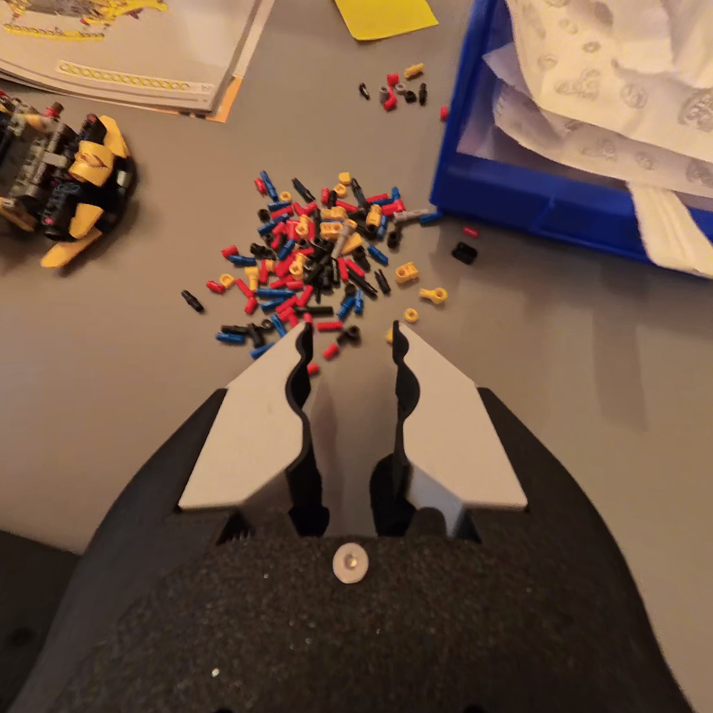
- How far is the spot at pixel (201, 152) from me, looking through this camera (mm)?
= 223
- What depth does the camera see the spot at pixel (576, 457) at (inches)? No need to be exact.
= 7
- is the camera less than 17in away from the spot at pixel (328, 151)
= yep
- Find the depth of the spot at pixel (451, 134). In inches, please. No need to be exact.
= 6
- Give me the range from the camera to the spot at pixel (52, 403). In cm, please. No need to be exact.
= 17
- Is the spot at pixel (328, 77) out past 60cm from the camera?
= nope
